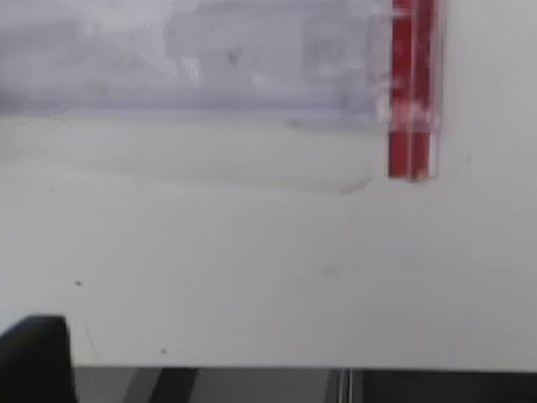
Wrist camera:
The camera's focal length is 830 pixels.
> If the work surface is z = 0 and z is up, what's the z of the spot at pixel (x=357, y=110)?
Its height is 0.0 inches.
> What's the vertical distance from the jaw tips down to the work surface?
The tips are 3.6 inches up.
